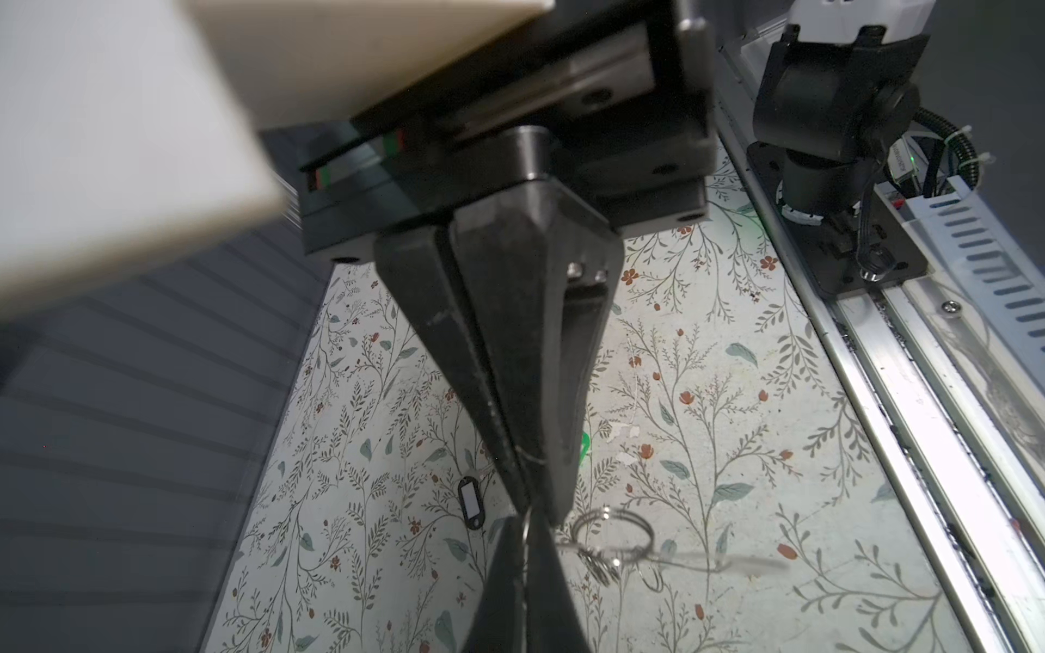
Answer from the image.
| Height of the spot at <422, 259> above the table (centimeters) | 29 |
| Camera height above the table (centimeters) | 34 |
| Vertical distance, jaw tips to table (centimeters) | 24 |
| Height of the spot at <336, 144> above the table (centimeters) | 31 |
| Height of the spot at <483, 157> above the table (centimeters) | 30 |
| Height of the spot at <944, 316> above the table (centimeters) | 0 |
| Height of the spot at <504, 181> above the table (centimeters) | 30 |
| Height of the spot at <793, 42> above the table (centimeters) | 16 |
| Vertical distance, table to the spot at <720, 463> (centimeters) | 0 |
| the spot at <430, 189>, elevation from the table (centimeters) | 30 |
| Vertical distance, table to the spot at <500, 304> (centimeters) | 28 |
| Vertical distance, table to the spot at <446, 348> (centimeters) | 28 |
